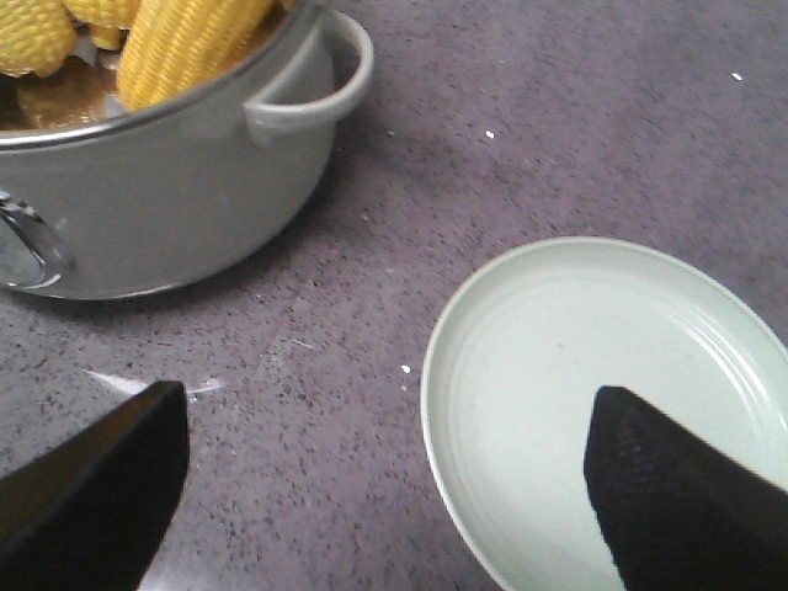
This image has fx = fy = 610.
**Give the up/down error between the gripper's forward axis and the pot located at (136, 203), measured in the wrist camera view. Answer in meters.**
0.008 up

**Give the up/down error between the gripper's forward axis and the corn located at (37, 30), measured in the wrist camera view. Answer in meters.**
0.076 up

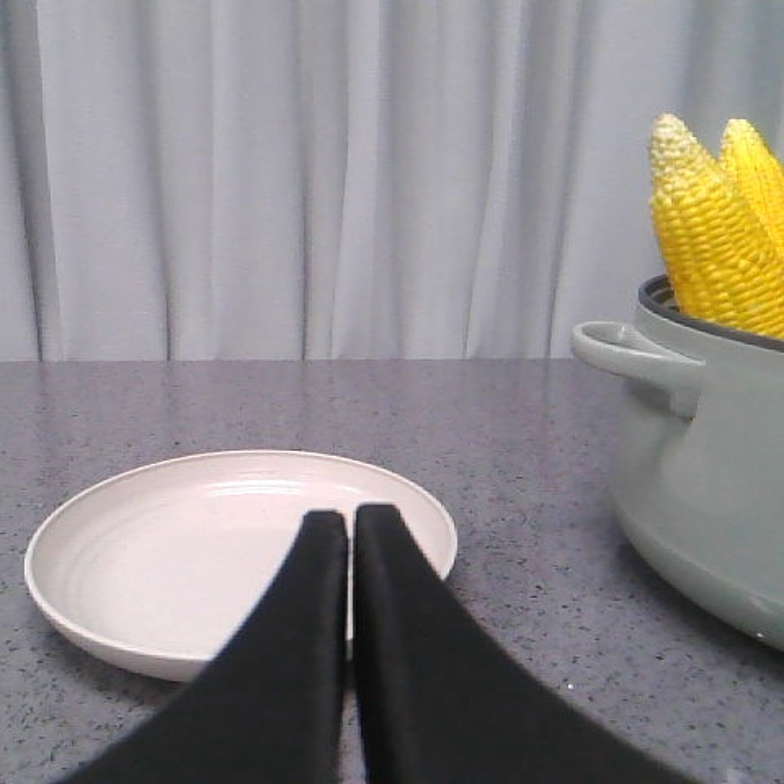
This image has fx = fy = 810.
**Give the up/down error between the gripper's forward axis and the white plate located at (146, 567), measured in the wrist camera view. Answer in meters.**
0.162 down

